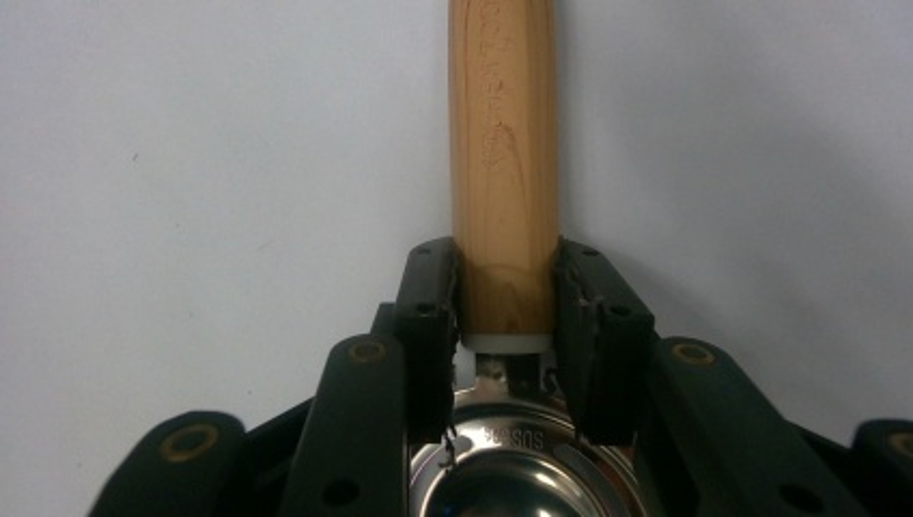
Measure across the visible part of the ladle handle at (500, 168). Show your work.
Actual size: about 2.0 cm
Endpoints: (450, 169), (555, 168)
Size in pixels = sqrt((555 - 450)^2 + (169 - 168)^2) = 105 px
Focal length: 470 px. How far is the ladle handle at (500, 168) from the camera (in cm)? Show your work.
Distance = focal length * actual size / size in pixels = 470 * 2.0 / 105 = 9.0 cm
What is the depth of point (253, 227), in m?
0.13
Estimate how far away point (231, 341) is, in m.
0.13
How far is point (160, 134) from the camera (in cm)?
13.3
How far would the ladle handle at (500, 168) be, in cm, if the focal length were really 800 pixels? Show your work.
Distance = focal length * actual size / size in pixels = 800 * 2.0 / 105 = 15.2 cm
